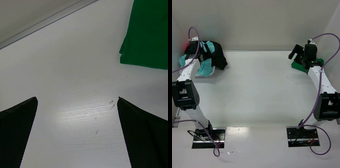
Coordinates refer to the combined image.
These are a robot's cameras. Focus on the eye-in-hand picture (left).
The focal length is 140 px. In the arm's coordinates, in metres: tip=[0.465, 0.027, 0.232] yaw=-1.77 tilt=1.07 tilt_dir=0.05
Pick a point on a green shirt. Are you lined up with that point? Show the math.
Green shirt: at (159, 31)
Going straight down, the gripper lands at: (116, 102)
Error right in the picture ~ 0.106 m
Error up in the picture ~ 0.153 m
Picture right, in the arm's axes = (cos(yaw), sin(yaw)) = (cos(-1.77), sin(-1.77)) = (-0.198, -0.980)
Picture up, in the arm's axes = (-sin(yaw), cos(yaw)) = (0.980, -0.198)
Move = error right * picture right + error up * picture up = 0.106 * (-0.198, -0.980) + 0.153 * (0.980, -0.198) = (0.129, -0.134) m
Goal = tip + move = (0.465, 0.027) + (0.129, -0.134) = (0.594, -0.107) m
Distance to move = sqrt(0.129**2 + (-0.134)**2) = 0.186 m
Lined up (within 0.02 m)? 0.186 >= 0.02, so no
